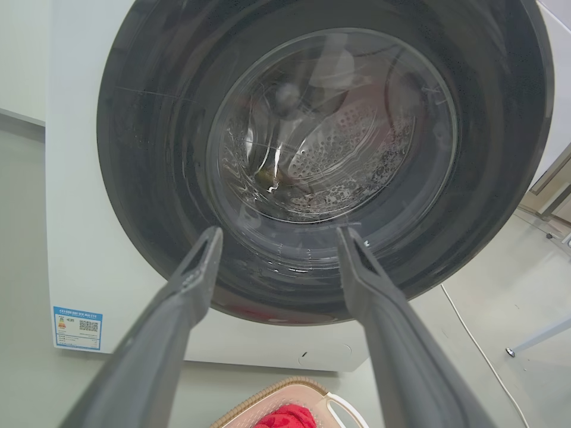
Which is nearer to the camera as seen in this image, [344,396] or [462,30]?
[462,30]

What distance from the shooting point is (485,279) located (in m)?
1.292

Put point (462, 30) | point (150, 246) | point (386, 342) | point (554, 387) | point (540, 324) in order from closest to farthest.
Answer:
point (386, 342) < point (462, 30) < point (150, 246) < point (554, 387) < point (540, 324)

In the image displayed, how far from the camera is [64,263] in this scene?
33.5cm

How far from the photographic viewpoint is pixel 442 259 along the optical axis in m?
0.380

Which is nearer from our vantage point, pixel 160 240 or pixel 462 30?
pixel 462 30

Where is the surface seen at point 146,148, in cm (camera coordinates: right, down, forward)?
(-12.1, -5.6, 24.8)

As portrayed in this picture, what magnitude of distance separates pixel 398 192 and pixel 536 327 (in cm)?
120.8

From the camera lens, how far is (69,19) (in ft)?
0.655

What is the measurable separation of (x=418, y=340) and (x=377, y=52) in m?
0.287

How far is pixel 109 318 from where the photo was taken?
407 mm

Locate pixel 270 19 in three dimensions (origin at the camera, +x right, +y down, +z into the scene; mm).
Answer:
(-11, -155, 226)

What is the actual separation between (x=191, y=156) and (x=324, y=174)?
0.171 m

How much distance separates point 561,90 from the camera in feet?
0.999

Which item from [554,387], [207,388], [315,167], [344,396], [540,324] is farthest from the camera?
[540,324]

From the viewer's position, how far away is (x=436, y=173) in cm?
34.6

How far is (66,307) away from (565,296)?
197.0 cm

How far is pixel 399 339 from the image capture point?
2.52 inches

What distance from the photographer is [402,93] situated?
316 millimetres

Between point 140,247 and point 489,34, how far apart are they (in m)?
0.381

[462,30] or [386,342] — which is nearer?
[386,342]

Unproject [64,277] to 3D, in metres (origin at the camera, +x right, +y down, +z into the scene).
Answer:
(-0.274, 0.080, 0.349)

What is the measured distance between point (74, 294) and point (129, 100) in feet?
0.943
